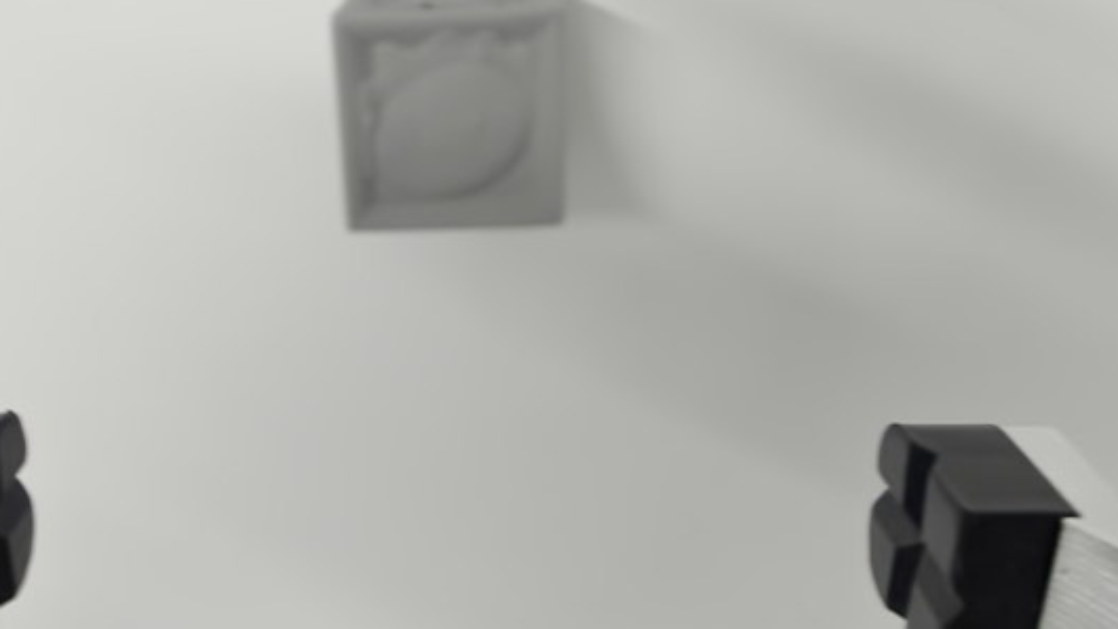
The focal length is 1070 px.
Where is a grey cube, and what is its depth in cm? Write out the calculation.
Position in the image: (446, 68)
Opposite edges: (340, 109), (562, 102)
Span in the image = √((562 − 340)² + (109 − 102)²) = 222 px
Physical span ≈ 5.1 cm
Depth = focal length × physical span / span in the image = 1070 × 5.1 / 222 = 24.6 cm
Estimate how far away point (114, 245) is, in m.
0.31
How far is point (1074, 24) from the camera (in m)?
0.29
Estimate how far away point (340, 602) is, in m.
0.34
